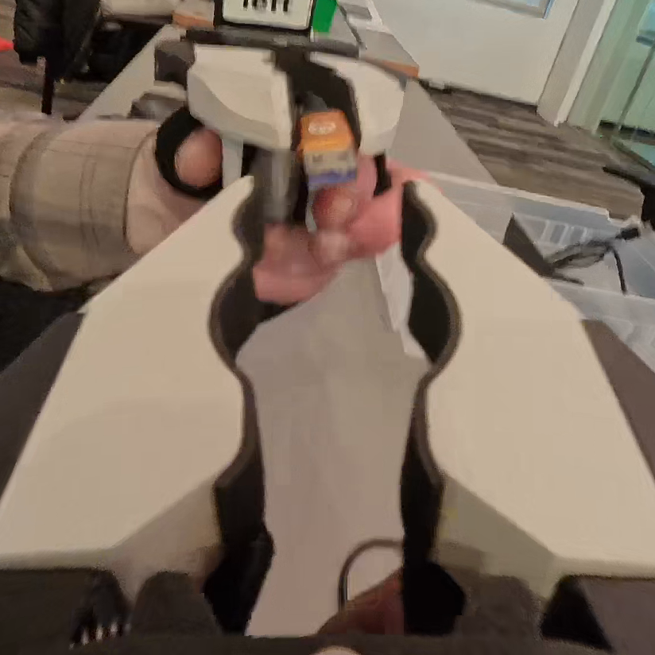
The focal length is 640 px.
From the camera, how far is the spot at pixel (455, 358)?
8.8 cm

Looking at this photo, would you say the spot at pixel (74, 203) is nearer to the camera than the spot at pixel (585, 488)? Yes or no?
no

which one closer to camera, the spot at pixel (340, 378) or the spot at pixel (60, 561)?
the spot at pixel (60, 561)

Where along the depth axis is the spot at pixel (185, 385), counting from the camera?
8.3 cm

